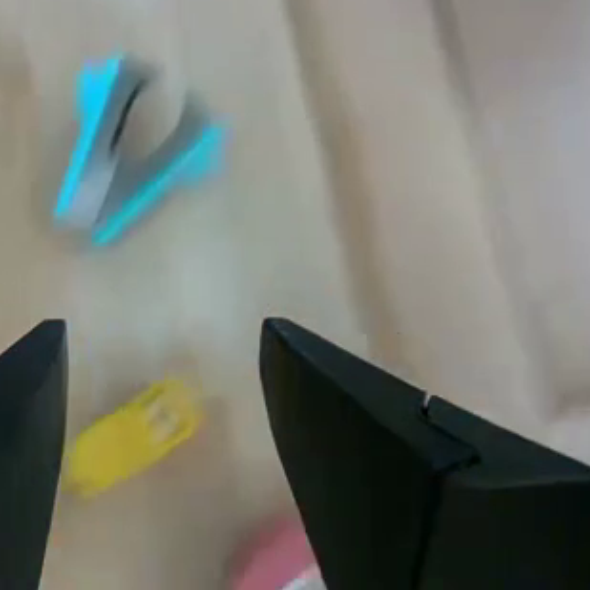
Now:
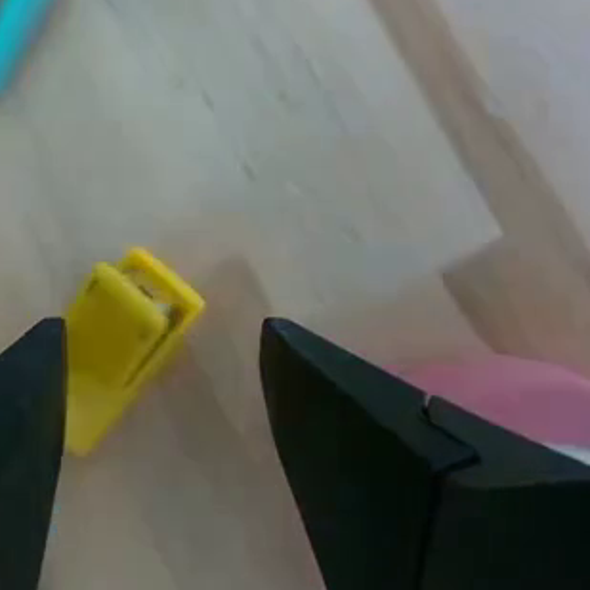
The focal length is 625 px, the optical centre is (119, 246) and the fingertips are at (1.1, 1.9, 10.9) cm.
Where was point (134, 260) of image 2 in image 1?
[162, 385]
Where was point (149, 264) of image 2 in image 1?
[171, 389]
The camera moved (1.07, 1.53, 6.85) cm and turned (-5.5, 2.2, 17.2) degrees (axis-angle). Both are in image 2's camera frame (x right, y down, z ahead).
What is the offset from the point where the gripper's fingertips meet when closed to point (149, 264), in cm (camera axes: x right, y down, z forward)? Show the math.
Match in image 1: (171, 389)
Lens distortion: small
Corrected for the turn = (171, 389) rotated by (5.5, -2.2, -17.2) degrees = (177, 310)
Shift in y = 310 - 264 = 46 px
Pixels from centre = 310 - 246 = 64 px
Depth = (focal length × move down - pixels from centre × move ahead) / shift = (625 × 1.53 - 64 × 6.85) / 46 = (956.25 - 438.4) / 46 = 517.85 / 46 = 11.3 cm
Right of the camera = (x - centre x) × depth / focal length = (149 - 119) × 11.3 / 625 = 0.5 cm
Down from the camera = (y - centre y) × depth / focal length = (264 - 246) × 11.3 / 625 = 0.3 cm
From the fingertips = (right, down, depth) - fingertips = (0.5, 0.3, 11.3) - (1.1, 1.9, 10.9) = (-0.6, -1.6, 0.4) cm
Between the fingers? maybe
